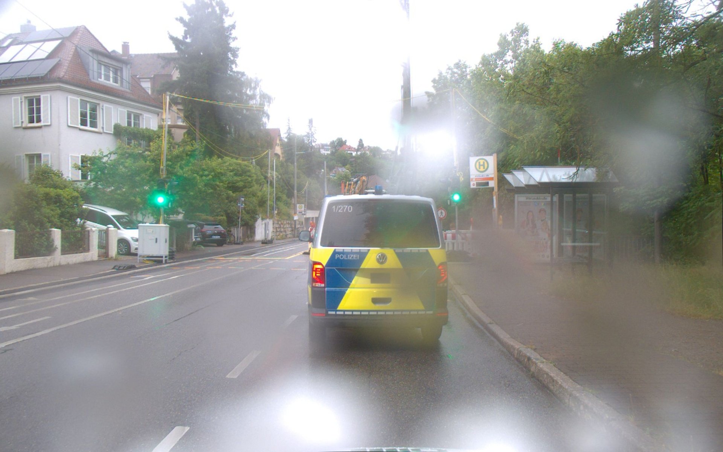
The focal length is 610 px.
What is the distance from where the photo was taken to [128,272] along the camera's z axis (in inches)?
718

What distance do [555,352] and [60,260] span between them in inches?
670

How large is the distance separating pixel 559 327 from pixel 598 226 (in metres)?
10.7

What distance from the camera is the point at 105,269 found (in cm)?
1878

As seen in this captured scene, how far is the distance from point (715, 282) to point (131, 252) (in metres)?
22.0

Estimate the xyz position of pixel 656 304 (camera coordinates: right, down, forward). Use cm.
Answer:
(492, 133, 1034)

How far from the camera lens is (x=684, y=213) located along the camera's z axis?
1728 cm

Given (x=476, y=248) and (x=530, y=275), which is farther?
(x=476, y=248)

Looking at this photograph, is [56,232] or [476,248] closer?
[56,232]

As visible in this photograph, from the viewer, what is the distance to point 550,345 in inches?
291

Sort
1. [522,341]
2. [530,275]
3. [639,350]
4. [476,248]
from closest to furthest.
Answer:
[639,350]
[522,341]
[530,275]
[476,248]

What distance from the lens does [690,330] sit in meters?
8.44

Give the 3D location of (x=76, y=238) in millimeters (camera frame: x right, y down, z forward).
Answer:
(-9776, 505, 20419)

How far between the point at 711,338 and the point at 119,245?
20624 mm

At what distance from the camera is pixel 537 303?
1119 centimetres

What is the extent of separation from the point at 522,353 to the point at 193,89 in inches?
1528

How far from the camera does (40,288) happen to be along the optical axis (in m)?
13.9

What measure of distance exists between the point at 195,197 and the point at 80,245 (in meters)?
10.2

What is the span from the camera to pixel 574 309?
34.3 ft

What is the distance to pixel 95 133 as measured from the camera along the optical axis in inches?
1395

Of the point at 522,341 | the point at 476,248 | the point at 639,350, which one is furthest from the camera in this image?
the point at 476,248

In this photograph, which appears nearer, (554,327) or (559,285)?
(554,327)

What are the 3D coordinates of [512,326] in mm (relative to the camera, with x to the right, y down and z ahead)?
(2151, 1466, 9022)
